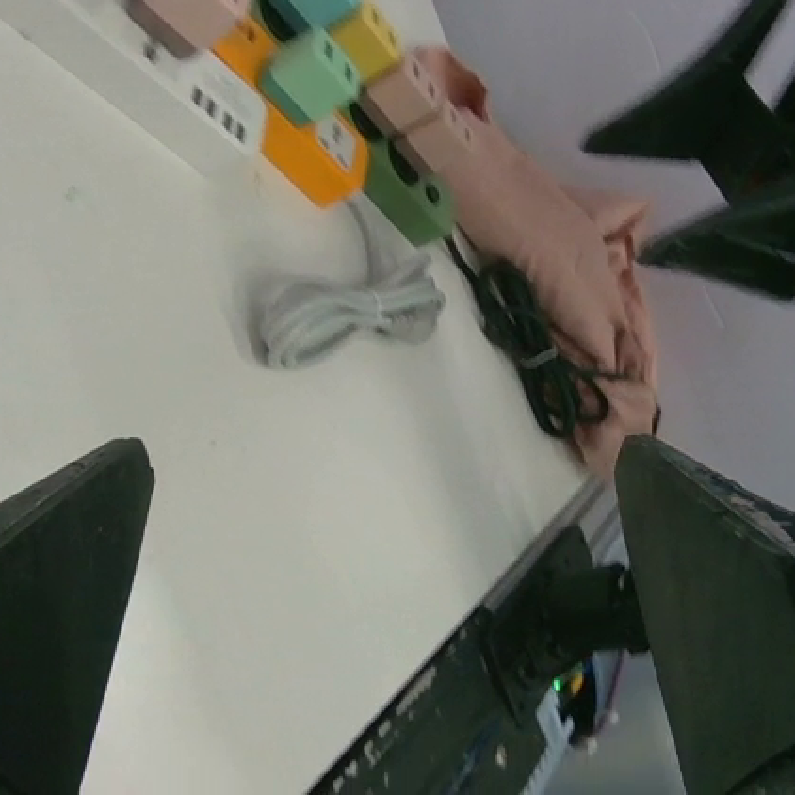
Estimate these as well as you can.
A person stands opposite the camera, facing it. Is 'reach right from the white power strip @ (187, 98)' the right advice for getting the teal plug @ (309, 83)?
No
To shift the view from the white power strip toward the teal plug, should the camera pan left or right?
Right
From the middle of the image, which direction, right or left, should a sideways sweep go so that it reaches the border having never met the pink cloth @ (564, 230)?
Left
